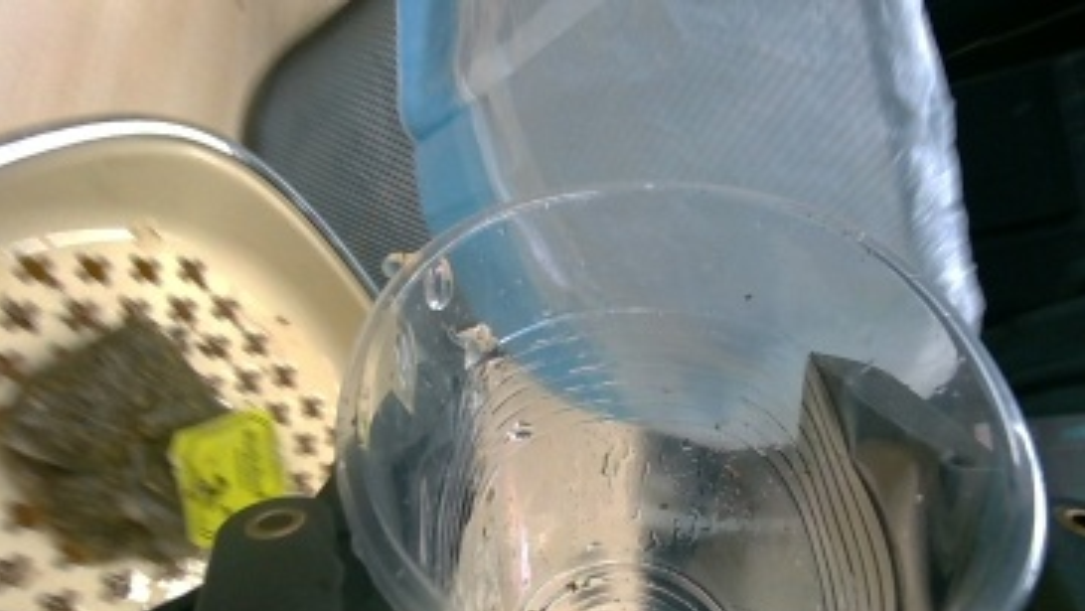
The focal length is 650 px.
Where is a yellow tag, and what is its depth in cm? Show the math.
Position in the image: (228, 466)
Edges: (179, 492), (285, 458)
Apparent span = √((285 − 179)² + (492 − 458)²) = 111 px
Actual span ≈ 3.0 cm
Depth = focal length × actual span ÷ apparent span = 650 × 3.0 ÷ 111 = 17.6 cm
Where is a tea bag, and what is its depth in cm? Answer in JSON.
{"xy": [90, 406], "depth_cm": 14.3}
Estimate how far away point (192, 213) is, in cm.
16.1
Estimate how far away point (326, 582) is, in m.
0.061
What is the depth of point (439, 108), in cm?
19.9
